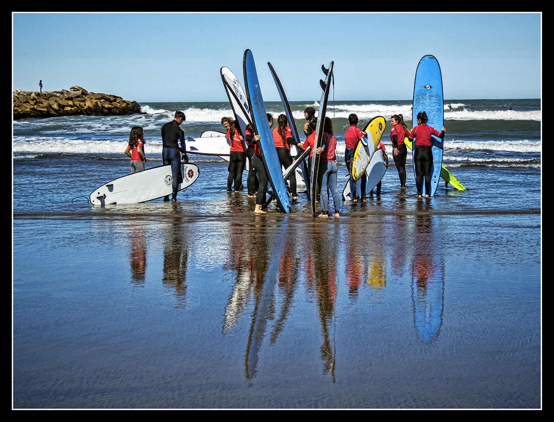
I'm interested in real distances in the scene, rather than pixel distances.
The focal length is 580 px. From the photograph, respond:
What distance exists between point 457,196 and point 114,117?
4793 centimetres

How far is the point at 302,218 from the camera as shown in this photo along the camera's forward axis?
994 centimetres

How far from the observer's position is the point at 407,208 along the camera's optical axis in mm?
11047

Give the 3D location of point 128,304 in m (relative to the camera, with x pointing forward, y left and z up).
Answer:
(5.28, 1.36, -0.86)

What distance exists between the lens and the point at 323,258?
7023 millimetres

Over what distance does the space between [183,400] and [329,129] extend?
22.2ft

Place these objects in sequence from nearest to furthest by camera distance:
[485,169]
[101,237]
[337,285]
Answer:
[337,285] → [101,237] → [485,169]

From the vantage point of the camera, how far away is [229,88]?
11922 millimetres

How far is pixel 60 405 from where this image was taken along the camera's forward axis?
137 inches

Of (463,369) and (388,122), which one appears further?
(388,122)

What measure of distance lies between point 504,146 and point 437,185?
16447 millimetres

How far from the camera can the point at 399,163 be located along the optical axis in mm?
13727

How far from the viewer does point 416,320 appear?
191 inches

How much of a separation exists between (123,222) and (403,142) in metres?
6.96

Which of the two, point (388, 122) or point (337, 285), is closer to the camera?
point (337, 285)

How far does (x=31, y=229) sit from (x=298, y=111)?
47736 mm

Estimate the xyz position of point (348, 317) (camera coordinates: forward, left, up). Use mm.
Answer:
(4926, -611, -910)

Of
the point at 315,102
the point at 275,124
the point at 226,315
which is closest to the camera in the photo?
the point at 226,315

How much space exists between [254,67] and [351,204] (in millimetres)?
3538

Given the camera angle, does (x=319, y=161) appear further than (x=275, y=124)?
No

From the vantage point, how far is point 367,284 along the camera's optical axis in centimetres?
590

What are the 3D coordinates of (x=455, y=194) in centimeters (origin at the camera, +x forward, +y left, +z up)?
(1304, -403, 37)

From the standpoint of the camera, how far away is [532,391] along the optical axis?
3656 mm
